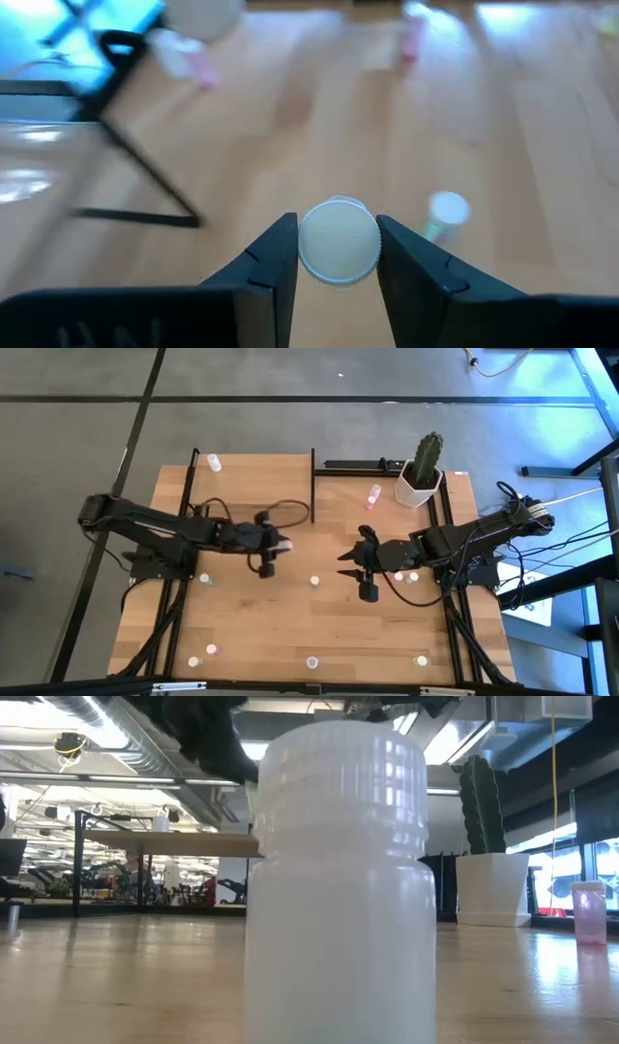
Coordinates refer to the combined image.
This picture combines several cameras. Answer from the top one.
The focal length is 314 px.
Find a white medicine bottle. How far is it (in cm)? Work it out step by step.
Location: (338, 241)
Opposite edges: (315, 206), (363, 278)
Size in pixels = sqrt((363 - 315)^2 + (278 - 206)^2) = 87 px
Real size: about 2.6 cm
Depth = focal length * real size / size in pixels = 314 * 2.6 / 87 = 9.4 cm
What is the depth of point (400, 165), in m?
0.33
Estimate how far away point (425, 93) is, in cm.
38.4
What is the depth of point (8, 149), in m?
0.20
